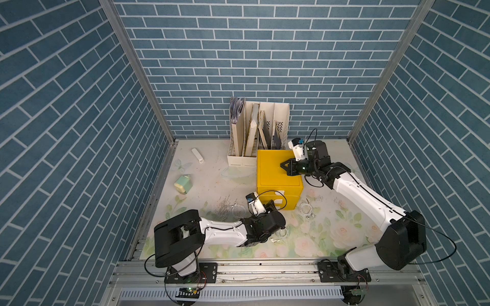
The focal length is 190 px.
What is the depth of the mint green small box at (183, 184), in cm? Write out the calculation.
Real size ≈ 9.7 cm
Edge pixels: (182, 174), (184, 193)
Size in pixels = √((184 - 182)² + (193 - 174)²) = 19 px
Distance from the camera = focal length × real size / size in pixels = 190 × 9.7 / 19 = 97.0 cm
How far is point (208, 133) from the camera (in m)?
1.25
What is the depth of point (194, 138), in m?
1.27
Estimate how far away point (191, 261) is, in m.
0.58
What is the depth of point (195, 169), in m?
1.08
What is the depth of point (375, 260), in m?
0.53
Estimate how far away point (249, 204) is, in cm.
73.5
